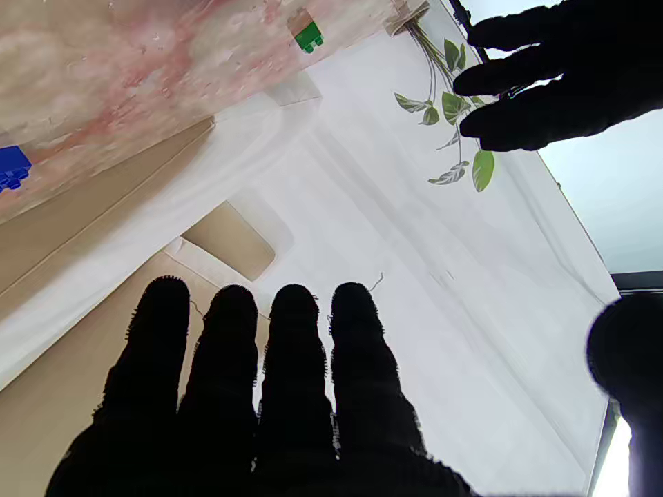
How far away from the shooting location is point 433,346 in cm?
75.3

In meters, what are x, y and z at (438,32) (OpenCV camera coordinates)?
(0.278, -0.568, 1.016)

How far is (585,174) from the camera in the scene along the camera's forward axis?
117.5 cm

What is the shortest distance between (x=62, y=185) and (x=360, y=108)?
57.5cm

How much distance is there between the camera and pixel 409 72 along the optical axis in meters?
0.914

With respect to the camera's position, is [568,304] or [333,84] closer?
[333,84]

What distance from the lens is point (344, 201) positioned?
707 millimetres

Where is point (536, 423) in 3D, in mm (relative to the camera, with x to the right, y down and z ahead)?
(452, 390, 883)

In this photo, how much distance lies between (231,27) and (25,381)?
0.413m

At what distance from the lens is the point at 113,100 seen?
0.318 metres

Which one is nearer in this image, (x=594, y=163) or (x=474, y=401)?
(x=474, y=401)

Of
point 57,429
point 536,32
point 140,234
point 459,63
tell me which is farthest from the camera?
point 459,63

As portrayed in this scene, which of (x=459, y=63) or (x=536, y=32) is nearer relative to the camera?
(x=536, y=32)

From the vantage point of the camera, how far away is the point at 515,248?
3.264ft

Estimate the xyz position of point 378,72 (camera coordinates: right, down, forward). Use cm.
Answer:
(10.1, -39.1, 84.8)

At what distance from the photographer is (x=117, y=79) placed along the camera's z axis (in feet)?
0.955

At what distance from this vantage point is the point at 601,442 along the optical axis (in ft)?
3.289

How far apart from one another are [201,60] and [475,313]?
73.2 centimetres

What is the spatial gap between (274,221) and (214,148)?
0.148 meters

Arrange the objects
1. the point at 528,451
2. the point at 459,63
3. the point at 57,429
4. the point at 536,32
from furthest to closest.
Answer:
the point at 459,63
the point at 528,451
the point at 57,429
the point at 536,32

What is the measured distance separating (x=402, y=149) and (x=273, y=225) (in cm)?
38.2

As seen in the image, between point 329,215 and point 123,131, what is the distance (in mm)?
369

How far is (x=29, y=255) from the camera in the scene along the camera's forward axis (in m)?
0.391
